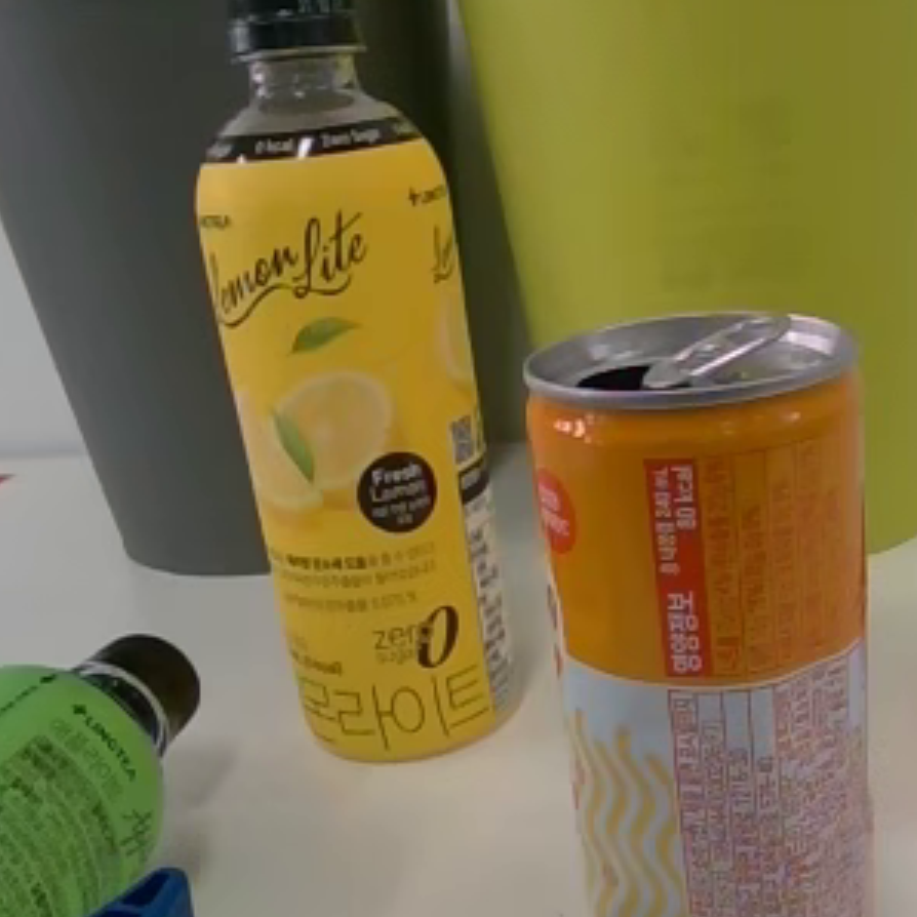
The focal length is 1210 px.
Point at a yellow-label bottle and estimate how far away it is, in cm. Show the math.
Location: (352, 380)
Edge pixels: (229, 375), (469, 337)
Apparent size = sqrt((469 - 229)^2 + (375 - 337)^2) = 243 px
Actual size ≈ 6.1 cm
Distance = focal length * actual size / apparent size = 1210 * 6.1 / 243 = 30.4 cm
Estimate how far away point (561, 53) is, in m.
0.38
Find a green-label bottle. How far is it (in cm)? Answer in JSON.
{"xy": [7, 786], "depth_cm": 23.9}
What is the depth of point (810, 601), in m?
0.18
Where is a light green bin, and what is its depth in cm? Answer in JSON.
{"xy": [740, 143], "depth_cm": 37.2}
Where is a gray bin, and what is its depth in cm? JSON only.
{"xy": [96, 235], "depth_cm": 41.9}
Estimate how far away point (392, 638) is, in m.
0.32
